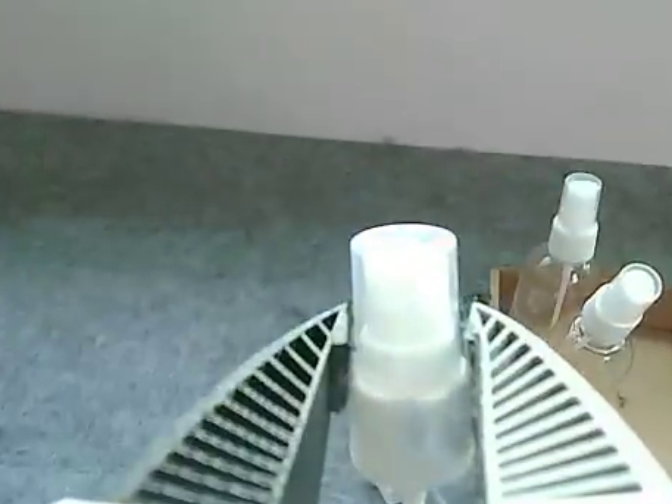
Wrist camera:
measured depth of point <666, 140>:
20 inches.
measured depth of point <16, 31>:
21 inches.
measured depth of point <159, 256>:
18 inches.
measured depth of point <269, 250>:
19 inches.
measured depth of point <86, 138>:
22 inches.
